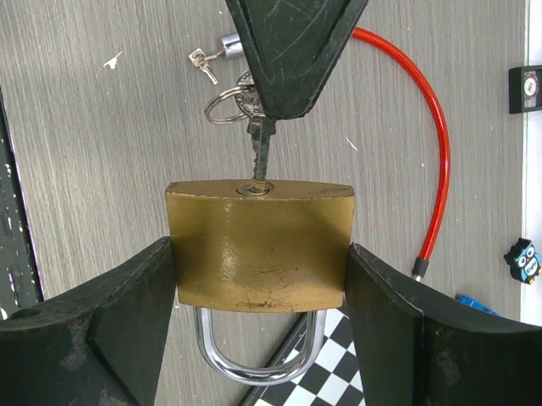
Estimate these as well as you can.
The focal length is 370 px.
Query: What distance is the spot at pixel [318, 41] from the camera at? (Unit: cm) No need to be exact.
Result: 10 centimetres
Query: Need the closer of the spot at pixel [118, 285] and the spot at pixel [47, 266] to the camera.
Result: the spot at pixel [118, 285]
Query: Find the depth of the spot at pixel [144, 187]. (Unit: cm) No need to be exact.
Result: 39 centimetres
Query: Depth reading at the spot at pixel [26, 88]? (Unit: cm) No need to be exact.
Result: 34 centimetres
Query: The spot at pixel [190, 60] is how far from the camera? (Unit: cm) No need to be exact.
Result: 39 centimetres
